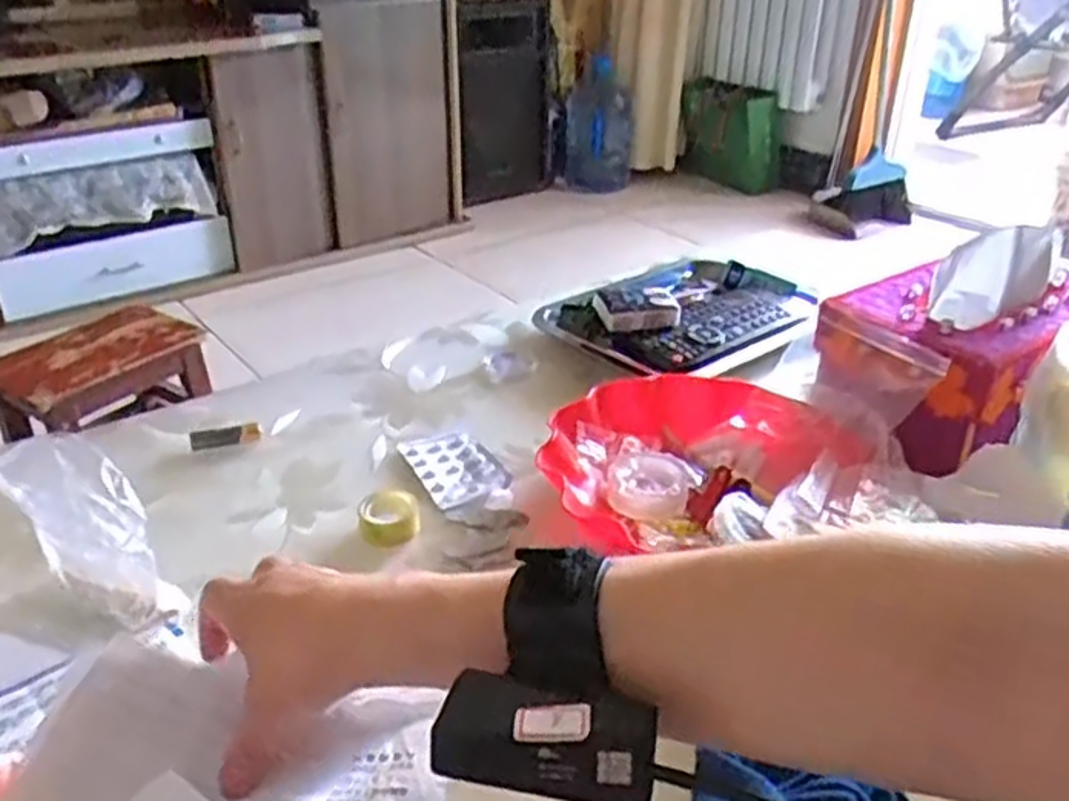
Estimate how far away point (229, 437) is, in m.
0.655
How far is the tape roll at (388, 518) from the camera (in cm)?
57.1
